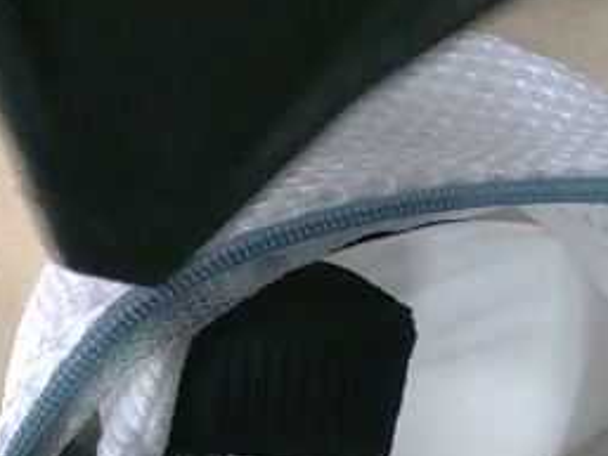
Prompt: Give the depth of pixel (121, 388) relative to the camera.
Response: 4.7 in

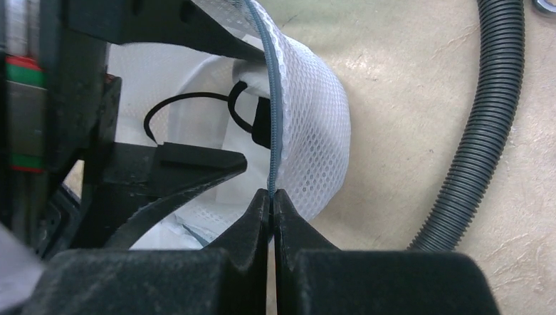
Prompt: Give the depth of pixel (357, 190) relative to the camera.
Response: 9.6 in

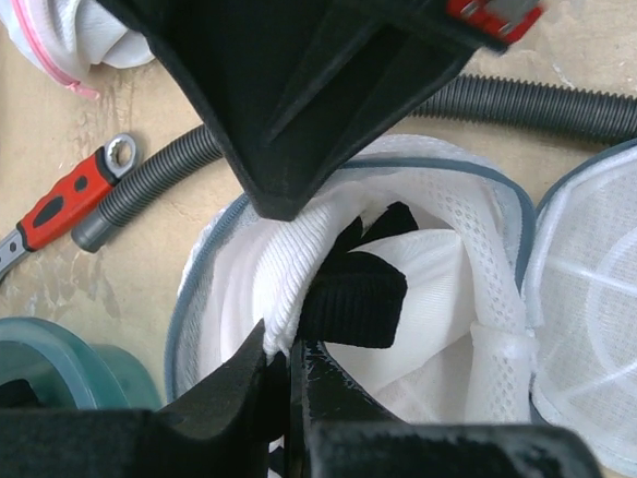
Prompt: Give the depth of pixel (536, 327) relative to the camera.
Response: 8.2 in

